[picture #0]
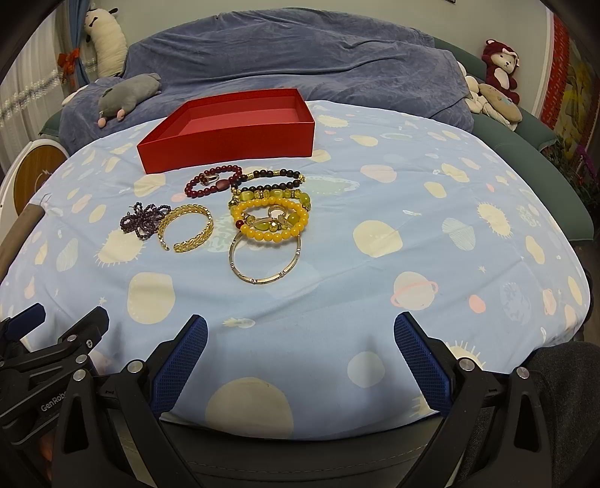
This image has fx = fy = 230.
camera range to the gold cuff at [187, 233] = 19.9 cm.
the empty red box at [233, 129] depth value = 24.4 cm.
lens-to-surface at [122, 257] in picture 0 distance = 17.7 cm.
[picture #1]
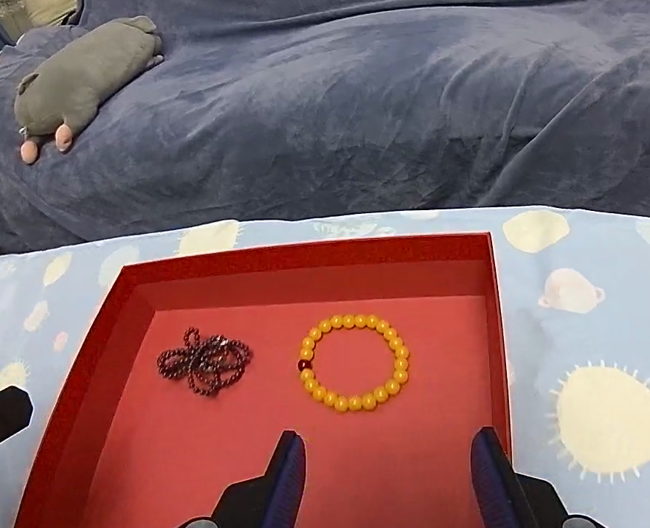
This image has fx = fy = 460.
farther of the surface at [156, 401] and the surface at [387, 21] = The surface at [387, 21].
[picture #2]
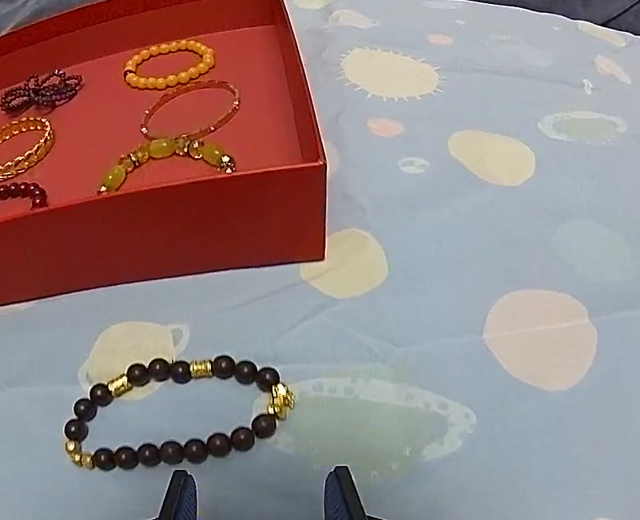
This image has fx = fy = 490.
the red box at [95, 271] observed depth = 18.2 cm.
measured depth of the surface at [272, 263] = 19.3 cm.
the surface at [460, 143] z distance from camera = 24.7 cm.
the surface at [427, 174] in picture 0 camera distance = 27.9 cm.
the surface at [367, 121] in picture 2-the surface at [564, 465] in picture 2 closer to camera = The surface at [564, 465] in picture 2.
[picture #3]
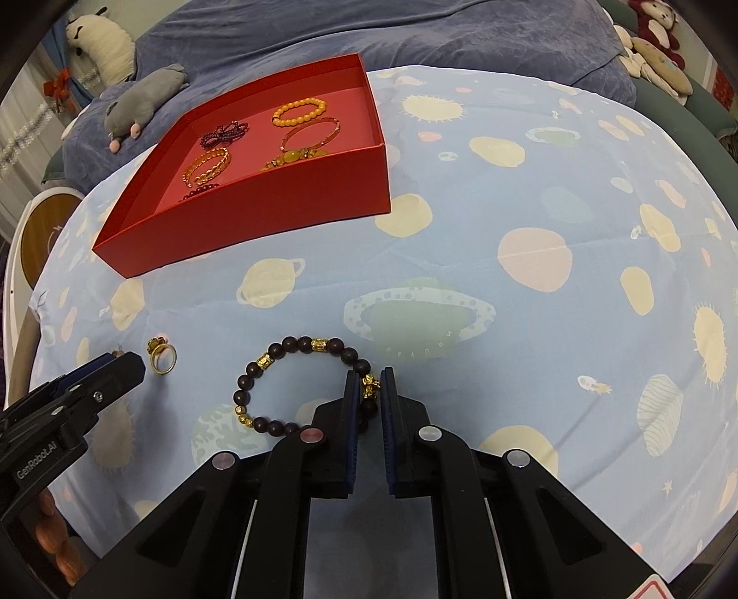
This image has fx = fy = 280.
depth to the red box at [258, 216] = 15.6 cm.
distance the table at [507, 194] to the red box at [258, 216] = 15.9 cm.
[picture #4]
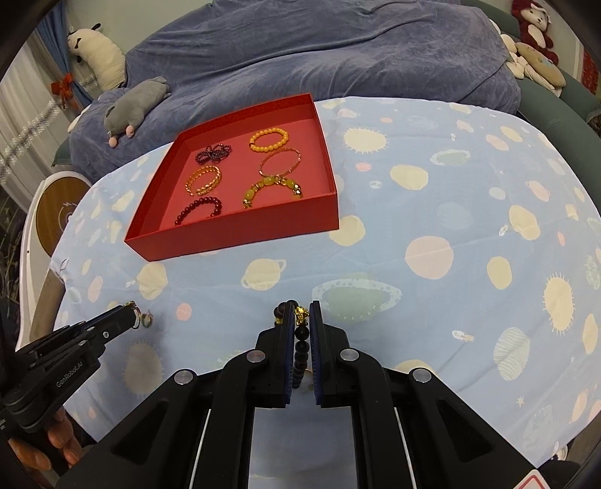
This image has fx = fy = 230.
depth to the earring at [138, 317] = 15.9 cm.
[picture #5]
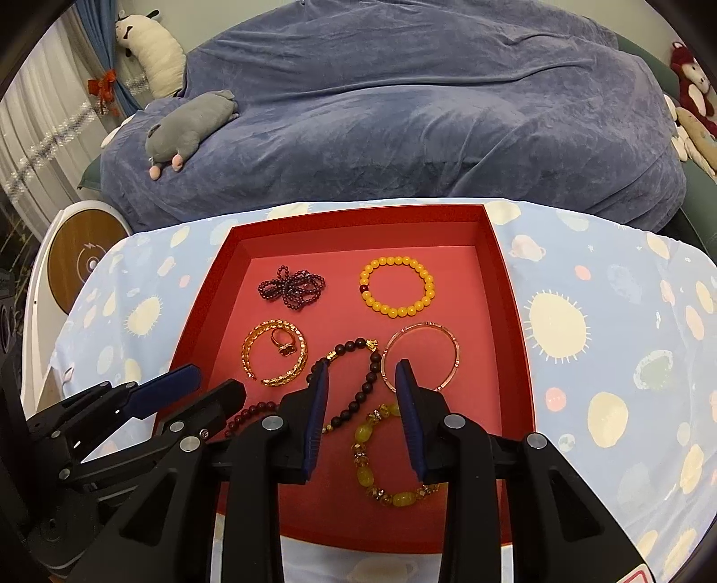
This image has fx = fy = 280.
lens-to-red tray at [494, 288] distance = 18.9 cm.
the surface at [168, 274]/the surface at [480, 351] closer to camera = The surface at [480, 351].
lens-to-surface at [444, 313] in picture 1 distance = 25.6 cm.
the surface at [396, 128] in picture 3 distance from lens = 21.0 cm.
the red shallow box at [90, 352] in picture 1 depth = 25.8 cm.
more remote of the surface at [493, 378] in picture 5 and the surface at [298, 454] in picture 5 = The surface at [493, 378] in picture 5.
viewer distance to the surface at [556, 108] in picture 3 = 21.6 cm.
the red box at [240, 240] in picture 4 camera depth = 22.8 cm.
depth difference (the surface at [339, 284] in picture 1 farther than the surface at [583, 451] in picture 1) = 9.6 cm.
